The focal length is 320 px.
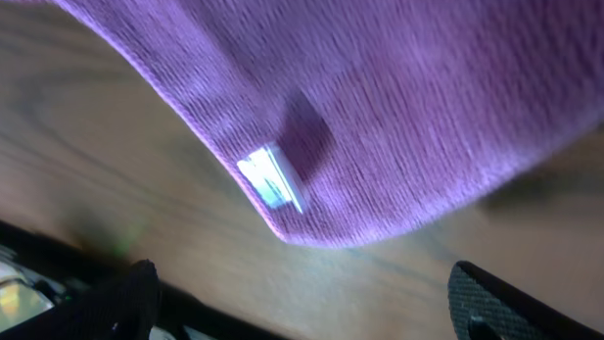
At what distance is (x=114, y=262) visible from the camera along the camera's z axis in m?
0.27

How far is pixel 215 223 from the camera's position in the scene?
170mm

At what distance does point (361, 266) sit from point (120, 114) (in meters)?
0.13

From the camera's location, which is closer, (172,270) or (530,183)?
(530,183)

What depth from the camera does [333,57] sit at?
0.288ft

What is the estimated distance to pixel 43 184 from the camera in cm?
22.5

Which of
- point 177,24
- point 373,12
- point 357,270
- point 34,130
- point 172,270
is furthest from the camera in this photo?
point 172,270

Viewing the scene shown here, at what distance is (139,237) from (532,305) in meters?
0.22

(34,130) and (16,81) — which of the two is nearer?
(16,81)

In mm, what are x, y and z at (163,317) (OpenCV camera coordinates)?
(-114, 122, 260)

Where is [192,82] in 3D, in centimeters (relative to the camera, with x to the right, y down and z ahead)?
(-3.7, -3.0, 10.7)

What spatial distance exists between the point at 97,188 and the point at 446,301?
0.20m

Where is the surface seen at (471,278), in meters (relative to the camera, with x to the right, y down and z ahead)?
(0.044, 0.028, 0.082)

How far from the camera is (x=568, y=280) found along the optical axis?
4.24 inches

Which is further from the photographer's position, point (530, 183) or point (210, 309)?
point (210, 309)

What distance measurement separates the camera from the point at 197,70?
0.344ft

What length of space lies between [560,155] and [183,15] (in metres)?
0.11

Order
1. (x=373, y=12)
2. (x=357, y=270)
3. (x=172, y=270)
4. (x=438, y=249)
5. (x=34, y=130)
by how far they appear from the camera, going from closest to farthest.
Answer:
(x=373, y=12) → (x=438, y=249) → (x=357, y=270) → (x=34, y=130) → (x=172, y=270)

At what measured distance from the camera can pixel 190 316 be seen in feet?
0.85

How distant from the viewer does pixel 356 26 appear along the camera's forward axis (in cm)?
8.1

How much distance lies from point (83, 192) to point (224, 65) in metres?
0.17

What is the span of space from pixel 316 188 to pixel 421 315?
0.297 ft

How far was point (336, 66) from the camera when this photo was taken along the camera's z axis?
0.292ft
